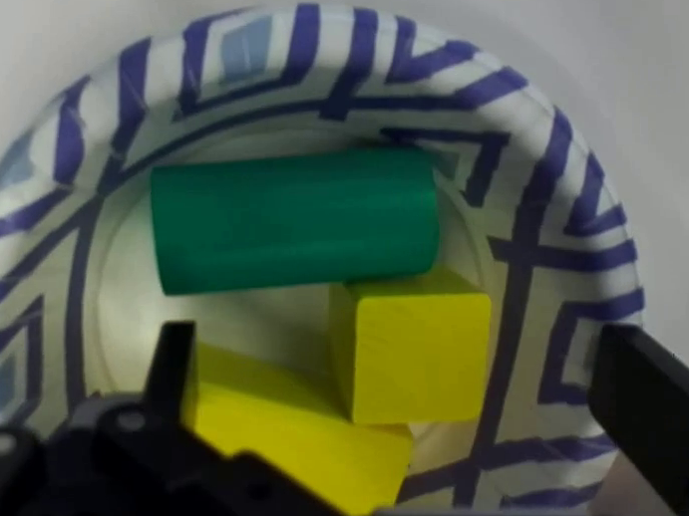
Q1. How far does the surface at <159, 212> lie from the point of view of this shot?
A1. 15 centimetres from the camera.

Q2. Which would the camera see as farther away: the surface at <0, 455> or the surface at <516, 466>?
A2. Farther: the surface at <516, 466>

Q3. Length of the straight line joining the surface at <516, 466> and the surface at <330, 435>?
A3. About 5 centimetres apart.

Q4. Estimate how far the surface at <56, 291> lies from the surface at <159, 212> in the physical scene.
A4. I get 3 centimetres.

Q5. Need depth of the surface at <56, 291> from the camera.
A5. Roughly 15 centimetres.

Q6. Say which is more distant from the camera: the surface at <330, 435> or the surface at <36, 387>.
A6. Farther: the surface at <330, 435>

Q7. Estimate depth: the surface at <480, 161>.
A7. That's 17 centimetres.

